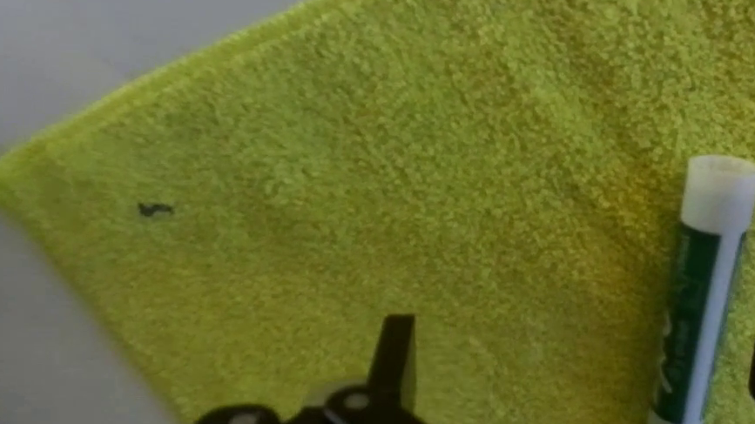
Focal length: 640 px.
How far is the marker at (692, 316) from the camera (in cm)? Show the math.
Real size ≈ 1.7 cm
Endpoints: (666, 312), (726, 322)
Size in pixels = √((726 - 666)² + (322 - 312)²) = 61 px
Distance from the camera = focal length × real size / size in pixels = 640 × 1.7 / 61 = 17.8 cm
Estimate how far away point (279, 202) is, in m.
0.199
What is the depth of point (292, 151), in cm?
19.2
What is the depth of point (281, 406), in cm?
23.3
